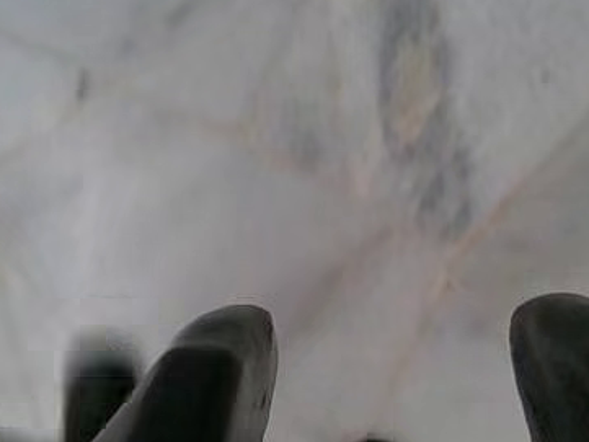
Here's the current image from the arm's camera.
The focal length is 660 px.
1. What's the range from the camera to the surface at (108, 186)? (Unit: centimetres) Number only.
69.5
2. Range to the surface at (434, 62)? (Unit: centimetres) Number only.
67.3
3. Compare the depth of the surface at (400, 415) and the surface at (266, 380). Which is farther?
surface at (400, 415)
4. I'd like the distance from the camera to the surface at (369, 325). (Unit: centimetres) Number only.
63.1
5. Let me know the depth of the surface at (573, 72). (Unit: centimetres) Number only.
65.2
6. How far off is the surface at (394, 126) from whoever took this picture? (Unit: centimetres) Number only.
66.6
